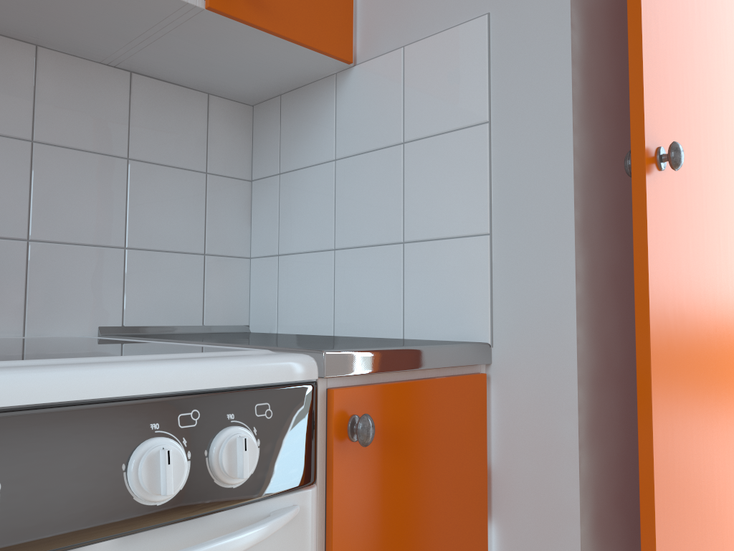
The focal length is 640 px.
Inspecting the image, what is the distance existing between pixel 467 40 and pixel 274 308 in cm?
70

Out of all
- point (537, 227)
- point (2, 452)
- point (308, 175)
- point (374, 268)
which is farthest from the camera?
point (308, 175)

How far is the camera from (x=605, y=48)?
41.0 inches

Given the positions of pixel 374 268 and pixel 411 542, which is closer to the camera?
pixel 411 542

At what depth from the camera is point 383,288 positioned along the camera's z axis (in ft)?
3.94

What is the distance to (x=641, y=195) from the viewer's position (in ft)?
2.80

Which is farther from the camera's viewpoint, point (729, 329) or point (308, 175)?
point (308, 175)

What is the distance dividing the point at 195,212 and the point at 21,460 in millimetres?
945

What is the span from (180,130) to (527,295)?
848mm

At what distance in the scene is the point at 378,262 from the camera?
1.21 metres

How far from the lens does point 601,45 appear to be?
103 centimetres

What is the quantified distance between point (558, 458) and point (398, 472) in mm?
255

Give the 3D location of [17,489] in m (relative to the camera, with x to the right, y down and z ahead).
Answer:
(-0.27, 0.18, 0.52)

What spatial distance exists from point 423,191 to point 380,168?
12 cm

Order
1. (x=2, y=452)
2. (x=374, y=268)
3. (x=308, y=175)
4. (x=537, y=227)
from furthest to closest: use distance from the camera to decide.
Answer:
(x=308, y=175) > (x=374, y=268) > (x=537, y=227) > (x=2, y=452)

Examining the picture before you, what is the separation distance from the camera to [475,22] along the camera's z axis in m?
1.08

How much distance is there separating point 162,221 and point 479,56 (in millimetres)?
734

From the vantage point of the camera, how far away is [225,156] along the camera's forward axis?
1485 millimetres

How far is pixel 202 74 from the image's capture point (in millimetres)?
1349

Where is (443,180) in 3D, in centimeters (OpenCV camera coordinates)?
(17, -15, 111)

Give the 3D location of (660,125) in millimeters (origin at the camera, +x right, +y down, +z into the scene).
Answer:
(437, -199, 888)

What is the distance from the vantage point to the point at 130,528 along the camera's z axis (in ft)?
1.90

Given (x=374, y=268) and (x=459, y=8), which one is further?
(x=374, y=268)
